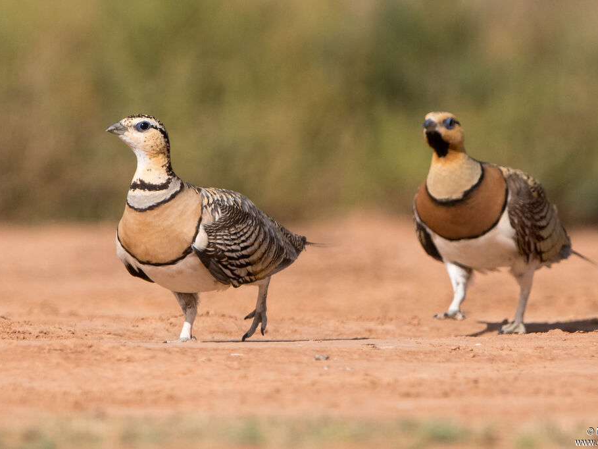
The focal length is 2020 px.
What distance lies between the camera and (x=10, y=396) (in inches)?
371

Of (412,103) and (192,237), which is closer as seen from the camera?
(192,237)

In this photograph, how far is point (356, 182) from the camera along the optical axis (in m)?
32.7

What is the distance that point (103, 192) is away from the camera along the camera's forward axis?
29.9 m

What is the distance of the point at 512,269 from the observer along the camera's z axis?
1624 centimetres

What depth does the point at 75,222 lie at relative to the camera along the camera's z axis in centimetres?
2994

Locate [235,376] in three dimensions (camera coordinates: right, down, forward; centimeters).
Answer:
(-32, 76, 1013)

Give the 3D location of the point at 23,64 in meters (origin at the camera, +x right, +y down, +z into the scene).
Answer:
(-3.99, -2.31, 29.32)

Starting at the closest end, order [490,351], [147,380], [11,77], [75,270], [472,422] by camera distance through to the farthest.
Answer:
[472,422]
[147,380]
[490,351]
[75,270]
[11,77]

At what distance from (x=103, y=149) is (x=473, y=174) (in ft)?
47.1

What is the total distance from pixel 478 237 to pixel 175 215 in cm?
382

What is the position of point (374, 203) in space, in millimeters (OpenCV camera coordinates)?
(1231, -348, 32899)

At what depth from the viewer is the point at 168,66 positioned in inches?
1184

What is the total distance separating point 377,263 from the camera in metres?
26.1

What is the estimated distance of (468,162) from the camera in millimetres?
15656

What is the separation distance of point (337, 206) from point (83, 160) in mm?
4890

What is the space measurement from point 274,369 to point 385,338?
154 inches

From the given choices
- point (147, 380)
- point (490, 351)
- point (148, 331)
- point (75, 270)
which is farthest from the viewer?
point (75, 270)

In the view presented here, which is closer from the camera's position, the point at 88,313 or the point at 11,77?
the point at 88,313

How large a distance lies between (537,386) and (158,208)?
327 centimetres

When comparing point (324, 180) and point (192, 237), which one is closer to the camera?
point (192, 237)

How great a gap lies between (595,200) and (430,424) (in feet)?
83.5

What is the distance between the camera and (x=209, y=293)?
22.1 m
